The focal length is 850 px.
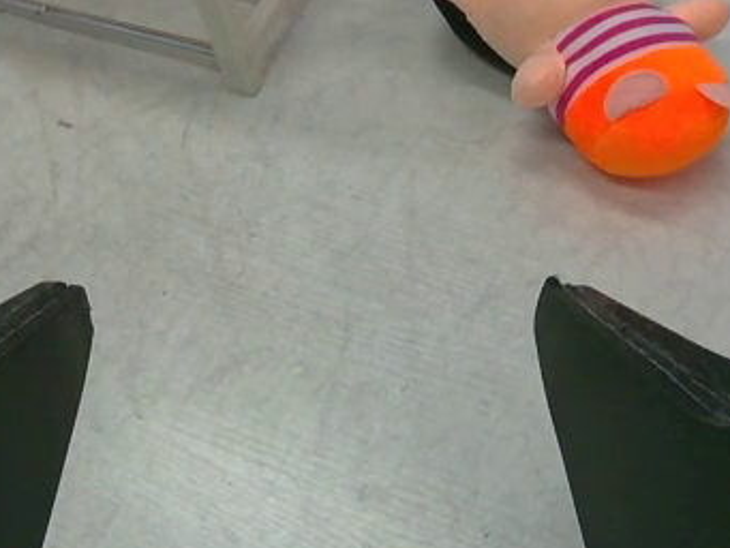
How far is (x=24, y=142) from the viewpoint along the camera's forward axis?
0.488m

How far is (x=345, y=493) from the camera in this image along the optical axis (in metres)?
0.380

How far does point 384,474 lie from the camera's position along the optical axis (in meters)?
0.383

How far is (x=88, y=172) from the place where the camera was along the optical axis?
47.4 cm

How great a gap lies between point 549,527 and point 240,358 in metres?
0.157

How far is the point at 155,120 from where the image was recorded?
48.6 cm

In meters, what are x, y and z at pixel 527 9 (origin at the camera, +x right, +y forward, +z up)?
(0.081, 0.412, 0.131)

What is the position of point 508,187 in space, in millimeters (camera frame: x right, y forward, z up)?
(75, 446, 46)

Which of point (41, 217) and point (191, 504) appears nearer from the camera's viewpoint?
point (191, 504)

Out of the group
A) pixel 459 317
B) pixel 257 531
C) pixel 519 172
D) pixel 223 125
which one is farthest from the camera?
pixel 223 125

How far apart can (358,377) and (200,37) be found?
9.71 inches

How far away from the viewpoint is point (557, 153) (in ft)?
1.487

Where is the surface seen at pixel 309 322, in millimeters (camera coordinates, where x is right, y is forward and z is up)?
(-28, 419, -23)

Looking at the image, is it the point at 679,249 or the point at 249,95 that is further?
the point at 249,95

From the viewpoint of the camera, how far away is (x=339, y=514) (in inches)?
14.81

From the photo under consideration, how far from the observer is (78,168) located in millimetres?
476

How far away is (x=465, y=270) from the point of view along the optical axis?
0.425 meters

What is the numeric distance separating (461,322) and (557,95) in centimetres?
11.9

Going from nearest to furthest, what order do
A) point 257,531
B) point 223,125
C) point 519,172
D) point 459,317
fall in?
1. point 257,531
2. point 459,317
3. point 519,172
4. point 223,125

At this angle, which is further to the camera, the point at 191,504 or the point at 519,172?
the point at 519,172

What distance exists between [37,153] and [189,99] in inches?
3.75

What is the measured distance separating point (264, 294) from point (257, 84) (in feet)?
0.446
